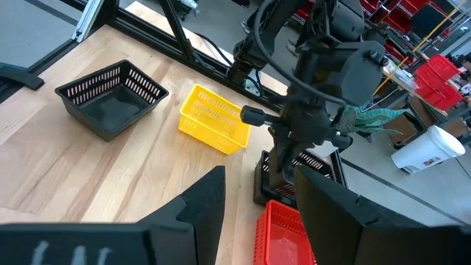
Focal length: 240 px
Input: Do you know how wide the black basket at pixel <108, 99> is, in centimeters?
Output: 15.0 cm.
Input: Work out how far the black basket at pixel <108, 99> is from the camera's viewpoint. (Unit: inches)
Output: 18.0 in.
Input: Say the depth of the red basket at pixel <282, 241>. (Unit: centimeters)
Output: 44.9 cm.
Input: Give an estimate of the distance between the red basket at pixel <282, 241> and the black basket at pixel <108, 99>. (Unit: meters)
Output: 0.430 m.
